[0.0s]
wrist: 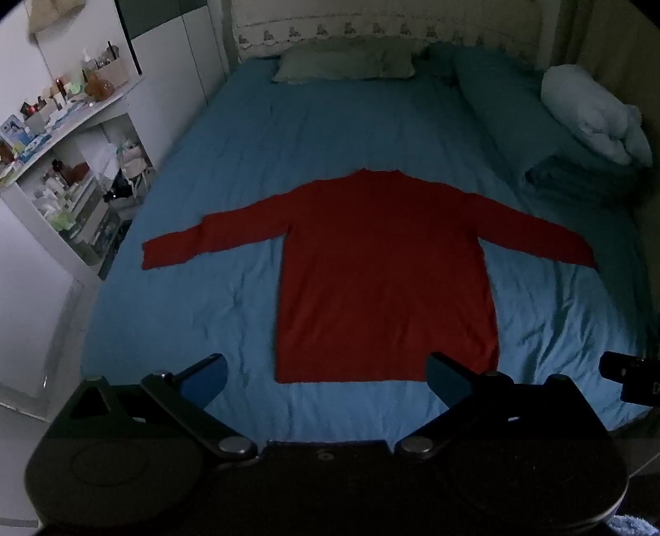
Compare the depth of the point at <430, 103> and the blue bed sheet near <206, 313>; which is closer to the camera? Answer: The blue bed sheet near <206, 313>
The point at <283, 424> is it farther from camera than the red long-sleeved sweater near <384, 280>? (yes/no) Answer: No
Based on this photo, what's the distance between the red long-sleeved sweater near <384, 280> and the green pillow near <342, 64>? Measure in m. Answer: ~1.178 meters
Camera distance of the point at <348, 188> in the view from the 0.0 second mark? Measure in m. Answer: ~0.818 meters
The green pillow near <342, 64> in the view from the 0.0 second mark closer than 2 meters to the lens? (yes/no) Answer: Yes
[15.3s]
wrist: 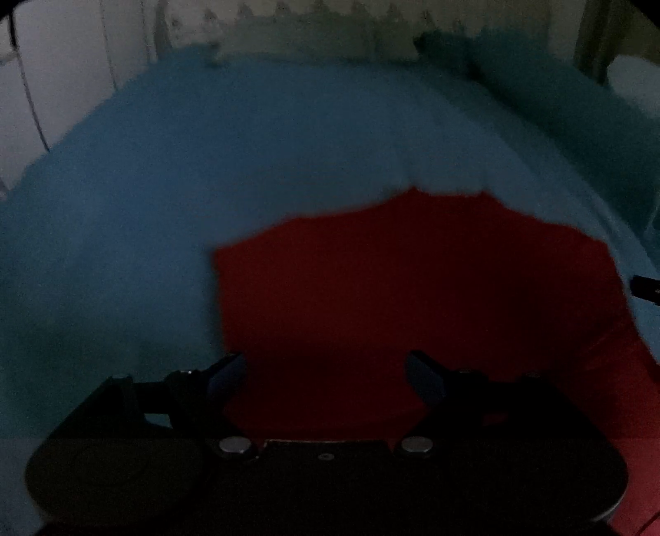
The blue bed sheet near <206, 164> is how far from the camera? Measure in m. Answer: ~0.404 meters
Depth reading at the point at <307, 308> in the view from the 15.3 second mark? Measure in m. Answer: ~0.258 meters
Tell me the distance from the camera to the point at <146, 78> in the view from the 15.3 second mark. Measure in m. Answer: ~0.750 meters
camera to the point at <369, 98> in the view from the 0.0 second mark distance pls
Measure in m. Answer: ~1.112 meters
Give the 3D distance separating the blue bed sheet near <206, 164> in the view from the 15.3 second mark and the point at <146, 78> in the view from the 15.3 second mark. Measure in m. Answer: ~0.787 meters
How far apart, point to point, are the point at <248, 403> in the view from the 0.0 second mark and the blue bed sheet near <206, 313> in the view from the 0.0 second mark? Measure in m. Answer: ~0.207 meters
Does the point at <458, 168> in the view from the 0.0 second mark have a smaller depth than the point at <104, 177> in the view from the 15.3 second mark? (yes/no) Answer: No
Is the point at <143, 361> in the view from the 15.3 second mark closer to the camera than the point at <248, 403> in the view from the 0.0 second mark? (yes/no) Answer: Yes
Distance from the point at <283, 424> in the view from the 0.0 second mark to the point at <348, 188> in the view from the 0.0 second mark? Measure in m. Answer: ~0.608 meters
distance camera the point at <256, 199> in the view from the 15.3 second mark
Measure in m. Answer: ~0.354 meters
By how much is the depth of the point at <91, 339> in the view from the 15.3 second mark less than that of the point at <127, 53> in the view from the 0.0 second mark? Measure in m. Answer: 0.519 meters
